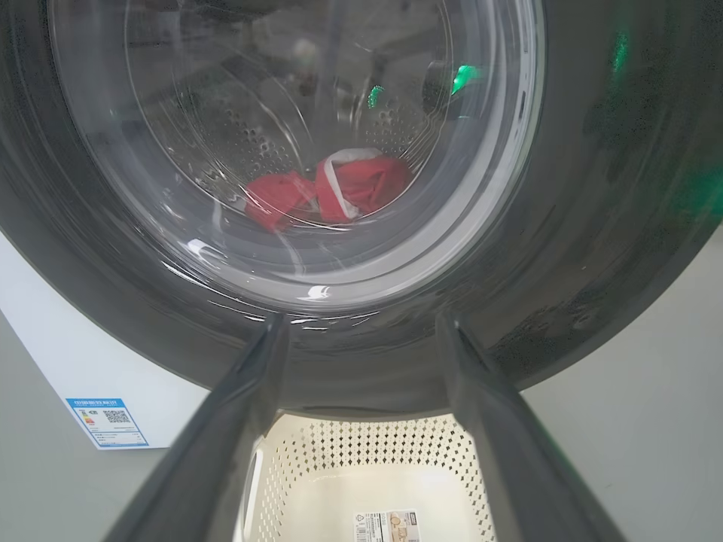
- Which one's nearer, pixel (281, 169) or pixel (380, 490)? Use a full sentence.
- Out of pixel (281, 169) and pixel (380, 490), closest to the camera is pixel (281, 169).
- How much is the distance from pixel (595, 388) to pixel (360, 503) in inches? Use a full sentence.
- Measured point to point, pixel (595, 388) and pixel (360, 503) are 19.0 inches apart.
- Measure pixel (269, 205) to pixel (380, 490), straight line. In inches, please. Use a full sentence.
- In the real scene, pixel (269, 205) and pixel (380, 490) are separated by 16.0 inches, point to point.
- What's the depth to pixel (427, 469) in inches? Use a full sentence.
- Relative to the camera, pixel (427, 469) sits at a depth of 20.1 inches.
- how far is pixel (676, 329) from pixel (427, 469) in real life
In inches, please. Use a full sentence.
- Pixel (427, 469) and pixel (676, 329) sit about 28.2 inches from each other.
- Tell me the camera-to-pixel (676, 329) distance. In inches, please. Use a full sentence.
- Pixel (676, 329) is at a depth of 32.0 inches.
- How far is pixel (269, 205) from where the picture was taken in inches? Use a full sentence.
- Pixel (269, 205) appears at a camera distance of 15.7 inches.
